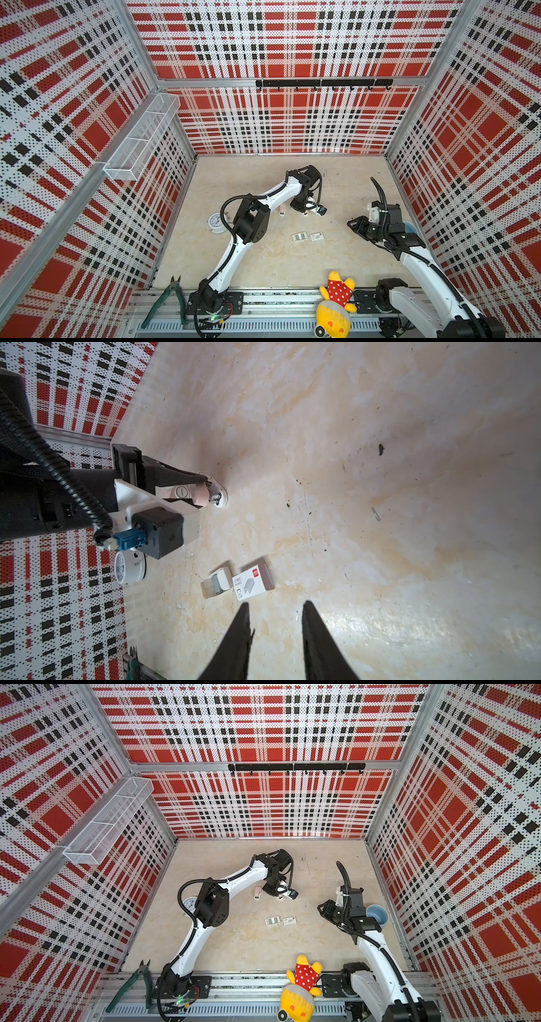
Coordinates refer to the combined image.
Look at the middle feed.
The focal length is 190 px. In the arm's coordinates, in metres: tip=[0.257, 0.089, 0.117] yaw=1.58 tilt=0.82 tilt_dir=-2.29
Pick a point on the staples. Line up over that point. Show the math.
Staples: pixel (217, 583)
Going straight down, the gripper lands at: (344, 568)
Gap right in the picture ≈ -0.195 m
Gap up in the picture ≈ -0.052 m
Picture right, in the arm's axes = (cos(yaw), sin(yaw)) = (cos(1.58), sin(1.58)) = (-0.009, 1.000)
Picture up, in the arm's axes = (-sin(yaw), cos(yaw)) = (-1.000, -0.009)
Move = gap right · picture right + gap up · picture up = -0.195 · (-0.009, 1.000) + (-0.052) · (-1.000, -0.009) = (0.054, -0.195) m
New position = tip + move = (0.257, 0.089) + (0.054, -0.195) = (0.311, -0.106) m
Distance to move = √(0.054² + (-0.195)²) = 0.202 m
Lined up before moving (within 0.02 m)? 0.202 ≥ 0.02, so no
